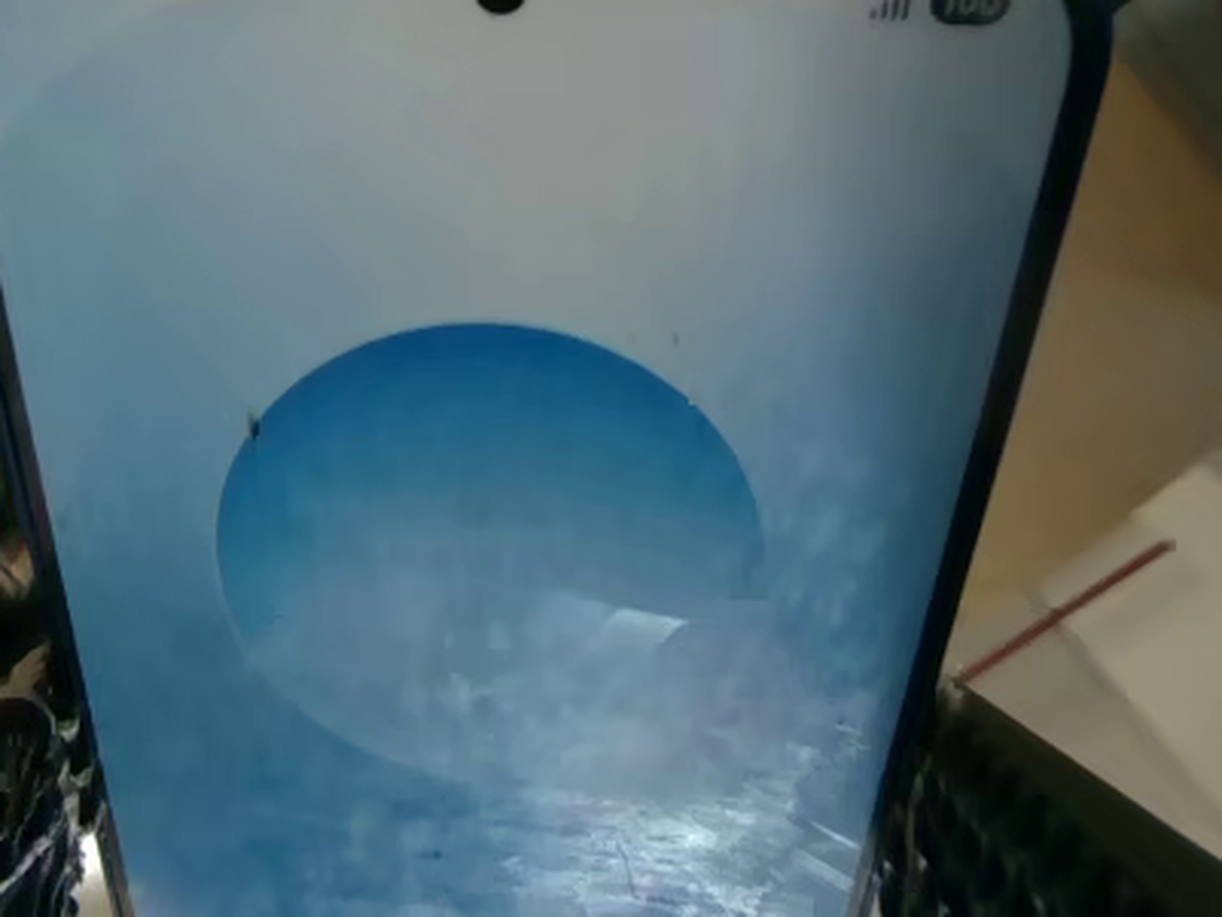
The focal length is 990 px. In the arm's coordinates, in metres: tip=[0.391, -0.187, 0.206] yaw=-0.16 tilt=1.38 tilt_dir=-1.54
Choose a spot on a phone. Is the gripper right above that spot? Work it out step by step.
Phone: pixel (495, 431)
Going straight down, the gripper lands at: (491, 720)
Offset right in the image ≈ 0.023 m
Offset up in the image ≈ 0.012 m
Image right, in the arm's axes = (cos(yaw), sin(yaw)) = (cos(-0.16), sin(-0.16)) = (0.987, -0.159)
Image up, in the arm's axes = (-sin(yaw), cos(yaw)) = (0.159, 0.987)
Move = offset right × image right + offset up × image up = 0.023 × (0.987, -0.159) + 0.012 × (0.159, 0.987) = (0.025, 0.008) m
New position = tip + move = (0.391, -0.187) + (0.025, 0.008) = (0.416, -0.179) m
Distance to move = √(0.025² + 0.008²) = 0.026 m
Lined up (within 0.02 m)? 0.026 ≥ 0.02, so no
